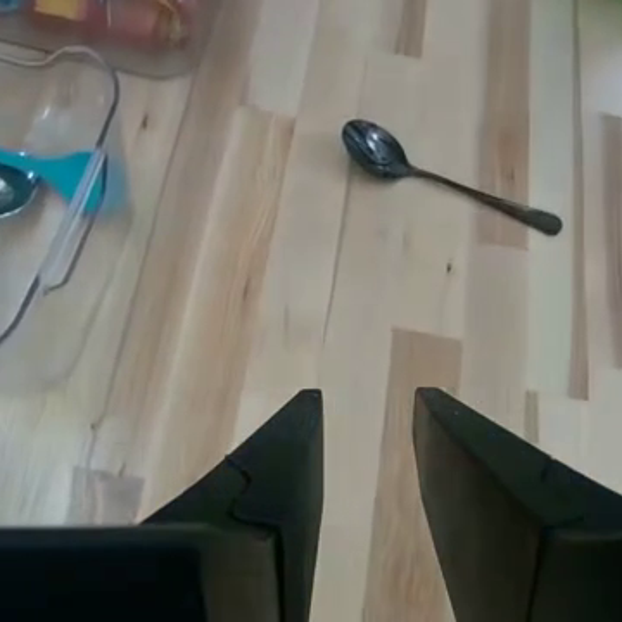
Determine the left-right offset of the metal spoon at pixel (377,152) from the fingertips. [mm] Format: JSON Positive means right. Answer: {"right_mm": 25}
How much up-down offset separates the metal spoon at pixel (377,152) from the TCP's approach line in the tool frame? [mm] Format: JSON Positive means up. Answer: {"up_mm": 30}
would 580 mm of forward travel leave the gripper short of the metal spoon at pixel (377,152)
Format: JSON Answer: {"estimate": false}
